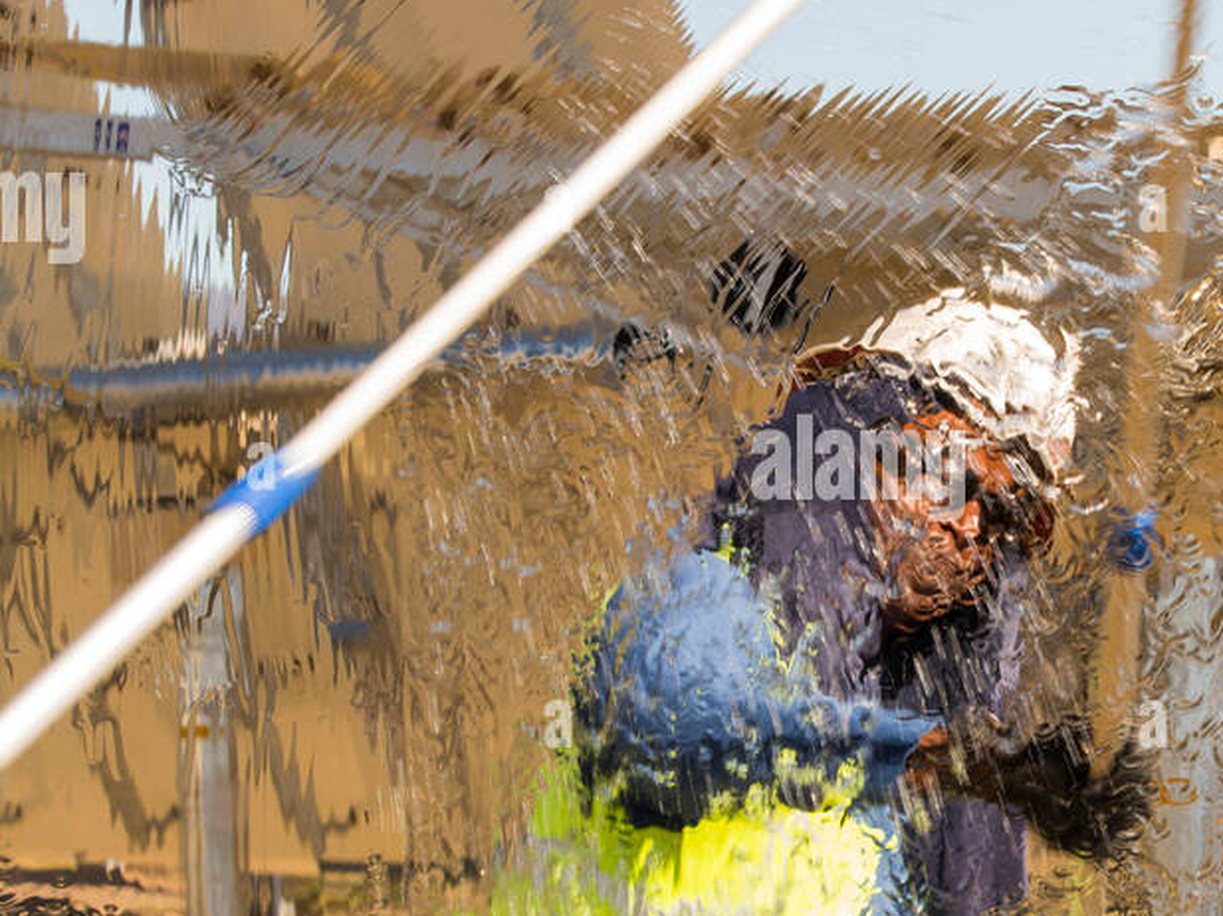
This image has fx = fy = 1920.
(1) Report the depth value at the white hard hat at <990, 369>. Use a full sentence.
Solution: From the lens, the white hard hat at <990, 369> is about 2.00 m away.
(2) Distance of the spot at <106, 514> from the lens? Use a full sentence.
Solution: Looking through the camera, the spot at <106, 514> is about 2.18 m away.
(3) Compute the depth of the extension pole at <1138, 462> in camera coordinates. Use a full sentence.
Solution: The depth of the extension pole at <1138, 462> is 2.02 m.
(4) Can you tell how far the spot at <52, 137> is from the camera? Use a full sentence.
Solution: The spot at <52, 137> lies at roughly 2.17 m from the camera.
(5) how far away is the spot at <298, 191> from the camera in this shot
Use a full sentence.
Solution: Measured from the camera, the spot at <298, 191> is 2.13 m away.
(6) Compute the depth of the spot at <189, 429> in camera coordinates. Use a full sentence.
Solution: Along the camera's viewing axis, the spot at <189, 429> is 2.15 m out.
